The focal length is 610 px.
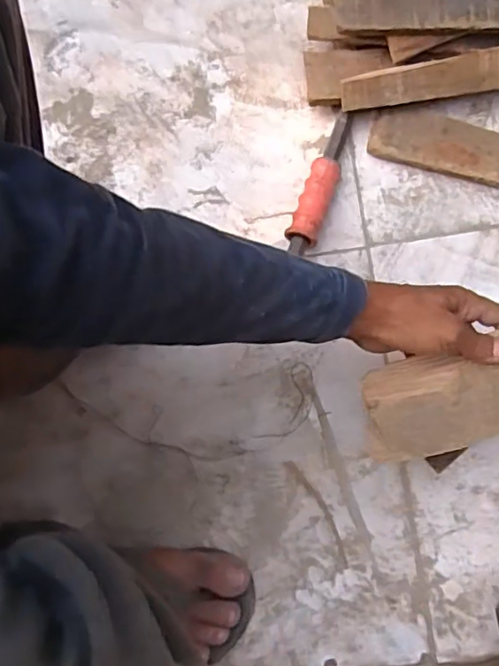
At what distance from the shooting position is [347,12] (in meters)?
0.576

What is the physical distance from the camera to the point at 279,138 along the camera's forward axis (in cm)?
65.2

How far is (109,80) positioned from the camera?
2.313ft

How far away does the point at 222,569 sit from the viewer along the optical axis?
0.547 m

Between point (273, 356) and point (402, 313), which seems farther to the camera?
point (273, 356)

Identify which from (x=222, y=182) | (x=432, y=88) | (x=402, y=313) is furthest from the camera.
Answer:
(x=222, y=182)

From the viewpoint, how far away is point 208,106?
0.675 meters

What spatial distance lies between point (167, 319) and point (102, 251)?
5.8 cm

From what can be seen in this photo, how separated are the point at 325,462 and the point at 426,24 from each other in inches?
17.09

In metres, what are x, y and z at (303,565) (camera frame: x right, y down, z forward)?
(0.055, 0.204, 0.565)

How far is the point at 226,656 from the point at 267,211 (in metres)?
0.417

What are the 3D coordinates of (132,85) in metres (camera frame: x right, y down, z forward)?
(-0.126, -0.286, 0.698)

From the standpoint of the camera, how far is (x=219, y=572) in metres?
0.547

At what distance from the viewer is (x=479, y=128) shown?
58.1 centimetres

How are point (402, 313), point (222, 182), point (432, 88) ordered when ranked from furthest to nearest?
1. point (222, 182)
2. point (432, 88)
3. point (402, 313)

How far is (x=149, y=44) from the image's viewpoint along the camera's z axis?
70.5 centimetres

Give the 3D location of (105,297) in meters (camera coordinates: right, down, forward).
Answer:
(-0.071, -0.021, 0.334)

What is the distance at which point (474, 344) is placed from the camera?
438mm

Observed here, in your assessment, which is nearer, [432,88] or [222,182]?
[432,88]

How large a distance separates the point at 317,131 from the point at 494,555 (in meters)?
0.460

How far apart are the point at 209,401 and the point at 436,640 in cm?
29.2

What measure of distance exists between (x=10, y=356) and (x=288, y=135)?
35.0 centimetres
